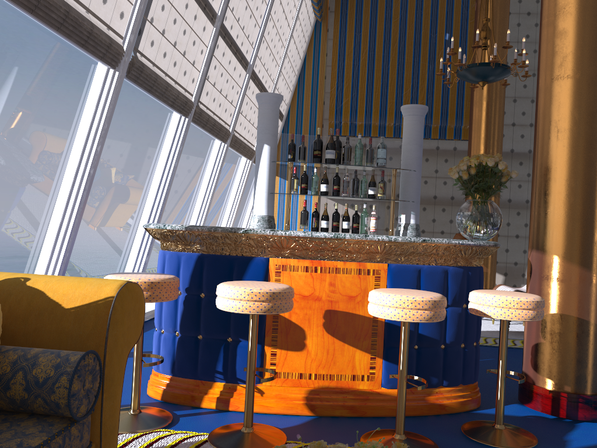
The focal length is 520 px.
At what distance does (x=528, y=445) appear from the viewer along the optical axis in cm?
269

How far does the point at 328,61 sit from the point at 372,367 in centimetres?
773

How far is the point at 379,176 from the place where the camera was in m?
4.42

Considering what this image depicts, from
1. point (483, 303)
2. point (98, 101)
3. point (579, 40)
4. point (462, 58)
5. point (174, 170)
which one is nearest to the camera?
point (483, 303)

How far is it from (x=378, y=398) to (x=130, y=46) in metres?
2.98

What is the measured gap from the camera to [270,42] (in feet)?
24.0

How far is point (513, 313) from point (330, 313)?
99cm

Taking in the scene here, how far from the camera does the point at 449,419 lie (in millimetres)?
3062

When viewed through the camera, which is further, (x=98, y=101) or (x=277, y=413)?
(x=98, y=101)

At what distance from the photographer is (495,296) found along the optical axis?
107 inches

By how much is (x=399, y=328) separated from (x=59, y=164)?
23.1m

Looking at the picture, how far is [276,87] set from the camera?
27.2ft

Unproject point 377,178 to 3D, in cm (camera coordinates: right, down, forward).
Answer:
(58, -43, 442)

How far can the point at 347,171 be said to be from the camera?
4.25m

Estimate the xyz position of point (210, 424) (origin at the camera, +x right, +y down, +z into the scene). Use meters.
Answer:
(-0.53, 1.05, 2.78)

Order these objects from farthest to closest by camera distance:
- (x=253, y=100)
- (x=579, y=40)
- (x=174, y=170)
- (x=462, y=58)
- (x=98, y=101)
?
(x=462, y=58) > (x=253, y=100) > (x=174, y=170) > (x=98, y=101) > (x=579, y=40)

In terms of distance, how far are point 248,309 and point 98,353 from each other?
791mm

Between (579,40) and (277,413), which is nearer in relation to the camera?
(277,413)

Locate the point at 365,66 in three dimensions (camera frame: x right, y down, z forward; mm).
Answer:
(1017, -2987, 9465)

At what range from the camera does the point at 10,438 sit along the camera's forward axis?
1458 mm

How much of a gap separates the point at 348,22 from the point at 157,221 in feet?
19.9

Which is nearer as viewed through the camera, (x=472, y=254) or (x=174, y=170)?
(x=472, y=254)

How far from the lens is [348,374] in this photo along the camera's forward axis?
3037mm
